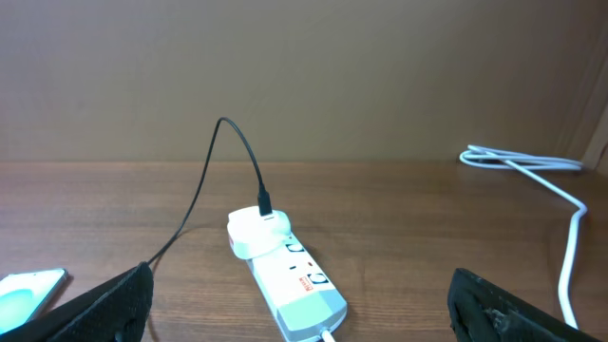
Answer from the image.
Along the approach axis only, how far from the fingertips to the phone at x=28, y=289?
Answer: 0.172 m.
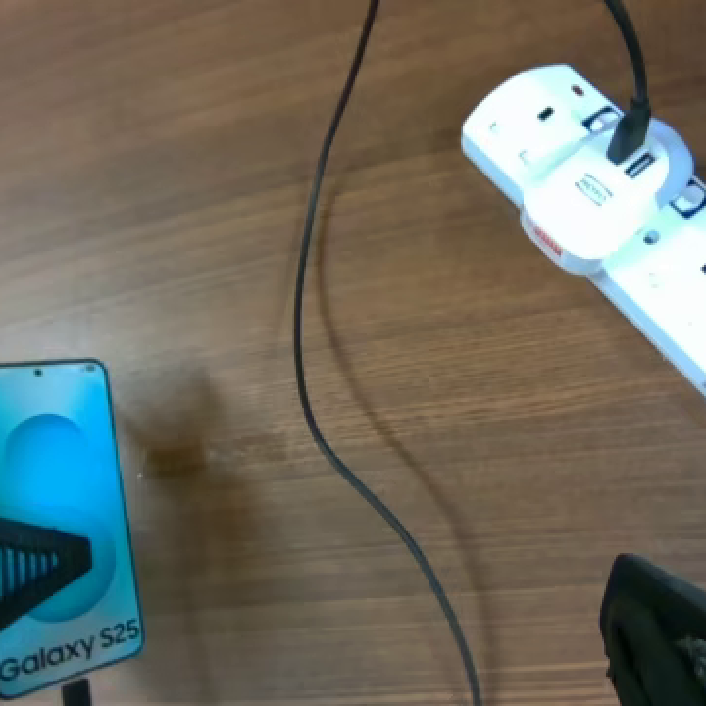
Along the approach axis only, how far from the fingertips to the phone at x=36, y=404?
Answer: 0.174 m.
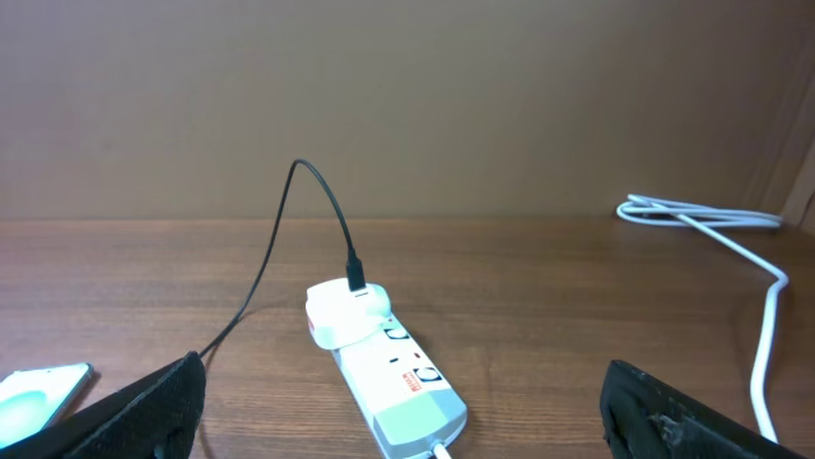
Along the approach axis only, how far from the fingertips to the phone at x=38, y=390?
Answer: 0.172 m.
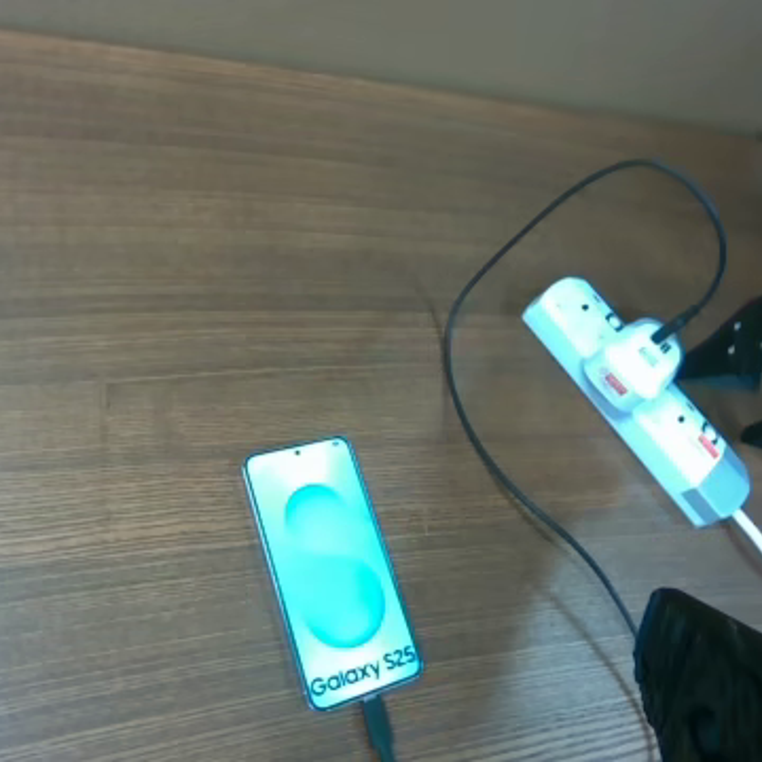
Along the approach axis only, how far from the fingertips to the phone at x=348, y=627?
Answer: 0.215 m.
